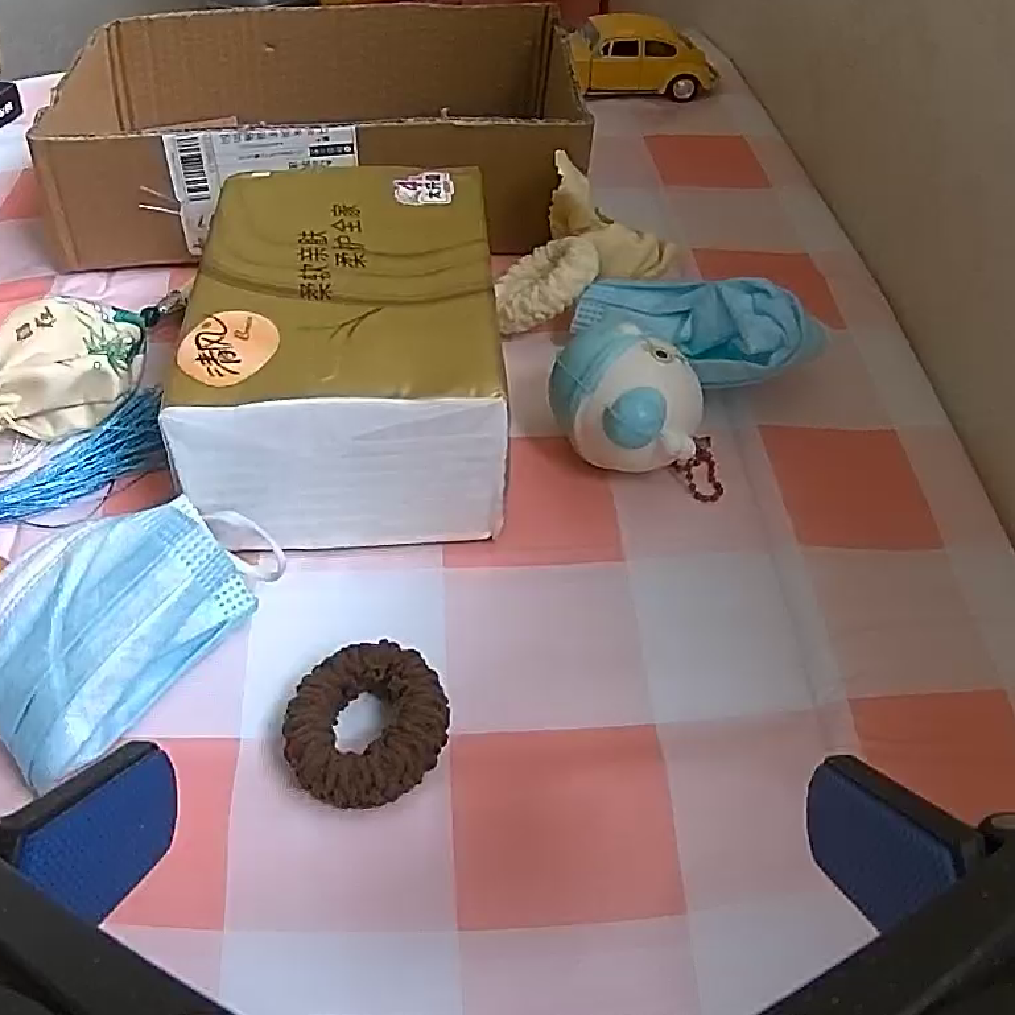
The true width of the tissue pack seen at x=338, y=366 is 9 cm.
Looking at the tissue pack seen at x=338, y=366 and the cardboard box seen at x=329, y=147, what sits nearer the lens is the tissue pack.
